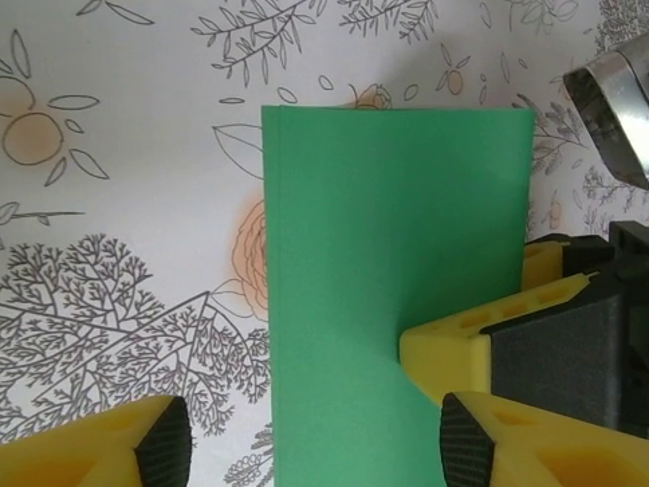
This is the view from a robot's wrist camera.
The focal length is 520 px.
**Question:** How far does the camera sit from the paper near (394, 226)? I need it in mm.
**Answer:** ~167 mm.

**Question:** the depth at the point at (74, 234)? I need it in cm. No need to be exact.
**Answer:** ~12 cm.

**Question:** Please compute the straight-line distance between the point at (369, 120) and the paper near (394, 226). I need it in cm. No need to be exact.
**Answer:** ~3 cm.

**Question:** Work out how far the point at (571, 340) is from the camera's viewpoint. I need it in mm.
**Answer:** ~143 mm.

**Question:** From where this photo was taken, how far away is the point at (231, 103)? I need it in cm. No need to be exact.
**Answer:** ~14 cm.

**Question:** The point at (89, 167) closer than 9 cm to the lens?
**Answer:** No.

